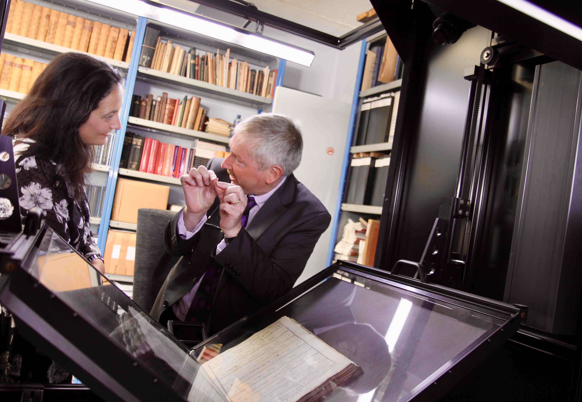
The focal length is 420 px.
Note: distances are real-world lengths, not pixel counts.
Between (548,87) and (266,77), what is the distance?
302 cm

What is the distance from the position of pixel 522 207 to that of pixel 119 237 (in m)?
2.94

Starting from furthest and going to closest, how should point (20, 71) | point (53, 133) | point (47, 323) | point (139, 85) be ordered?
point (139, 85)
point (20, 71)
point (53, 133)
point (47, 323)

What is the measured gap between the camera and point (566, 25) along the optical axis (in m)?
0.52

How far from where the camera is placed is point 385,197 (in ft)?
5.27

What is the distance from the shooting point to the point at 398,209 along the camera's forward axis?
1.58 meters

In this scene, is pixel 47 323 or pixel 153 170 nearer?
pixel 47 323

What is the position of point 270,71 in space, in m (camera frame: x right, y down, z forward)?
(-0.19, -1.19, 3.89)

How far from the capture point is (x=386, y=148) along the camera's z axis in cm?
285

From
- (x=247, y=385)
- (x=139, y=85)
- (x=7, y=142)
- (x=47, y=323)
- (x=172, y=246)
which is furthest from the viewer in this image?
(x=139, y=85)

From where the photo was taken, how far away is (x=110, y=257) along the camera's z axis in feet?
10.8

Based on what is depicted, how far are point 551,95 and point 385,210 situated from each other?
0.71m

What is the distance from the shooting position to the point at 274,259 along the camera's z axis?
1.45m

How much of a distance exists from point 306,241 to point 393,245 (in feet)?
1.10

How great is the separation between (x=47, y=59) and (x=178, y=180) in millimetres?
1401

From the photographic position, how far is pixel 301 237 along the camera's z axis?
1.52 m

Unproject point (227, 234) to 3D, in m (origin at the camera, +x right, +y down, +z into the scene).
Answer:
(-0.18, 0.09, 1.20)

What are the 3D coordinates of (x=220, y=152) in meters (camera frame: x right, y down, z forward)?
(-0.60, -0.41, 3.60)

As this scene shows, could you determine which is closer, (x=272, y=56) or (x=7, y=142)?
(x=7, y=142)

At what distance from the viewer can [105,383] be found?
1.17 feet

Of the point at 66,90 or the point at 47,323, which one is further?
the point at 66,90

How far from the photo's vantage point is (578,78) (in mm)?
949

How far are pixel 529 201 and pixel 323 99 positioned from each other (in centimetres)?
263
